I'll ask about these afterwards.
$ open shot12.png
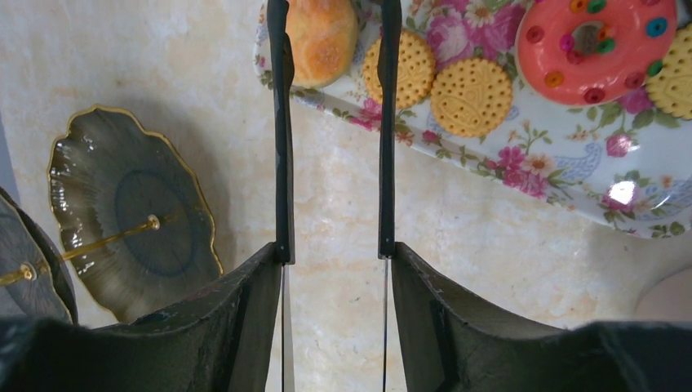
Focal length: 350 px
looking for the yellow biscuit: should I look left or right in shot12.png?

right

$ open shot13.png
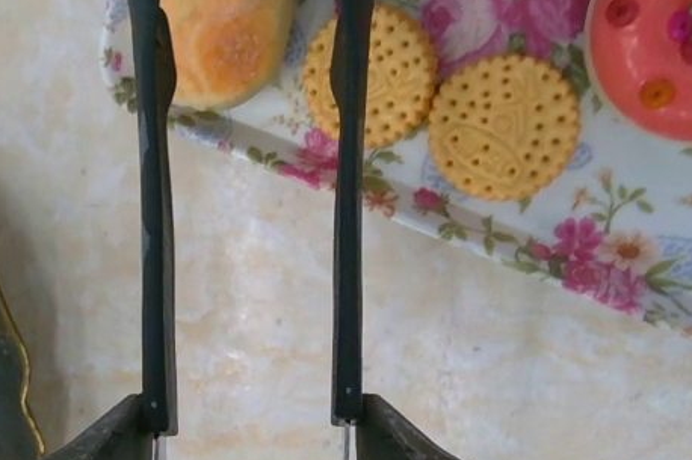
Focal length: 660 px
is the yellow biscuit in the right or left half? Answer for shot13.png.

right

